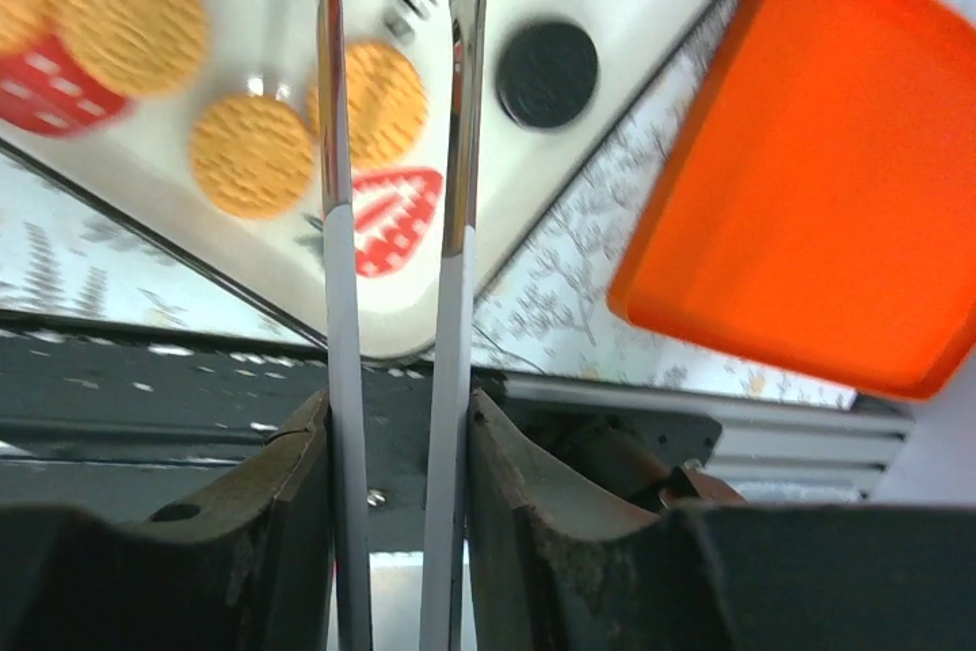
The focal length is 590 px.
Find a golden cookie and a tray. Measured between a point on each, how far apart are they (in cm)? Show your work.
Golden cookie: at (136, 41), depth ~ 20.2 cm
Tray: at (259, 257), depth ~ 25.4 cm
Offset in the image plane ~ 7.5 cm
Depth offset = 25.4 - 20.2 = 5.2 cm
Total distance = sqrt(offset in the image plane**2 + depth offset**2) = sqrt(7.5**2 + 5.2**2) = 9.1 cm
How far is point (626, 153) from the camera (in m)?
0.29
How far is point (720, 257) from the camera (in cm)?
33.5
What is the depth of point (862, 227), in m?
0.36
